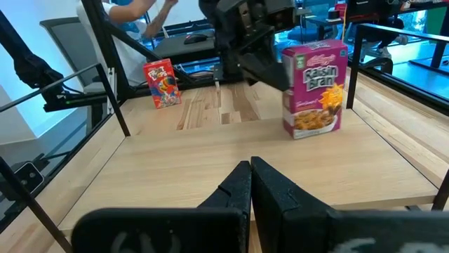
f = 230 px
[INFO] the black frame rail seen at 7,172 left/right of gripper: left
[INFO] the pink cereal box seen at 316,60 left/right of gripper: right
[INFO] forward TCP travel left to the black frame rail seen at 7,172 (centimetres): 10.3
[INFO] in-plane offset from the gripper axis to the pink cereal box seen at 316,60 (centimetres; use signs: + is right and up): (9.8, 3.4)
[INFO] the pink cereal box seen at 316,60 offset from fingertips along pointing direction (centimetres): 20.0
